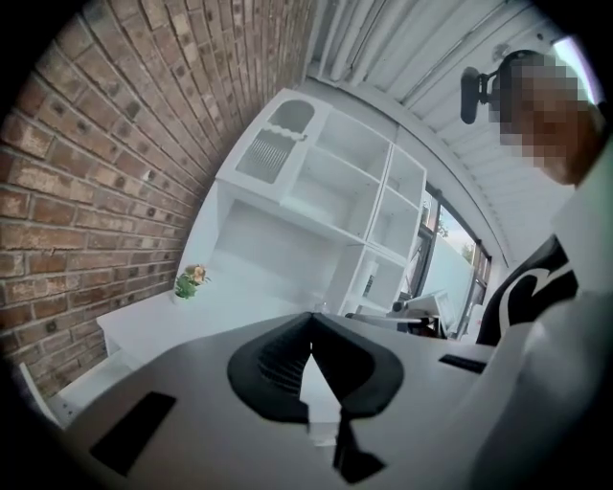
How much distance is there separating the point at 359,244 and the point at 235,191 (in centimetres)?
62.7

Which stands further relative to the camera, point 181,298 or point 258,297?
point 258,297

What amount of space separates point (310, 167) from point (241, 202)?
44.4 cm

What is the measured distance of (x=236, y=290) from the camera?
29.62 inches

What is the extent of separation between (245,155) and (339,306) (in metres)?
0.77

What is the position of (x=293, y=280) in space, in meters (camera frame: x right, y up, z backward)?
(-0.094, -0.220, -0.844)

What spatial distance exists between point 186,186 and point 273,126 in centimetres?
46.9

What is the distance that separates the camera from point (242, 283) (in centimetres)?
78.7

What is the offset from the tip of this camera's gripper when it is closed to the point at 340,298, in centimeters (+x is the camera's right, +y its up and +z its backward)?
(13.1, -18.8, -50.6)

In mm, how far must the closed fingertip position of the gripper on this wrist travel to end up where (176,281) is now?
586

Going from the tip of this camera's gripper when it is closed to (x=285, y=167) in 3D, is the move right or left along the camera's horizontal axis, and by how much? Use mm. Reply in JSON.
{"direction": "left", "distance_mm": 104}

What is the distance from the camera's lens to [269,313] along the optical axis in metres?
0.79

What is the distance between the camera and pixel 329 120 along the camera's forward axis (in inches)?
27.13

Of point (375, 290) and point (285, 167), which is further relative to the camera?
point (375, 290)

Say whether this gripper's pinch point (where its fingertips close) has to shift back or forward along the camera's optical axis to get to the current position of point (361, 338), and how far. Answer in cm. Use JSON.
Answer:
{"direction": "back", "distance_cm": 4.2}

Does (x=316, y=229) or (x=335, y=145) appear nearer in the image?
(x=316, y=229)

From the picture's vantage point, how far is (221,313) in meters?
0.73

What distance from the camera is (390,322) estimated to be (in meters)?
0.14

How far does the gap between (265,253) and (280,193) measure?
0.40m

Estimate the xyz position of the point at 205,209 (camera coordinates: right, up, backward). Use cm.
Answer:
(-42.7, 14.4, -51.3)

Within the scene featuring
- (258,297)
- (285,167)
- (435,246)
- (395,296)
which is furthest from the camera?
(435,246)

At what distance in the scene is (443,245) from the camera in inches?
57.88

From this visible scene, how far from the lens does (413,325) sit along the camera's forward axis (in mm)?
157

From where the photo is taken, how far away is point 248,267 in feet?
2.62

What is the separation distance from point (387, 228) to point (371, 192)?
31.0cm

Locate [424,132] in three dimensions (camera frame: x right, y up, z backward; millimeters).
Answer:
(1240, 1203, -1069)

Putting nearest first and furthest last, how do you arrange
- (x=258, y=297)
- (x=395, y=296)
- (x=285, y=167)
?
(x=285, y=167) → (x=395, y=296) → (x=258, y=297)
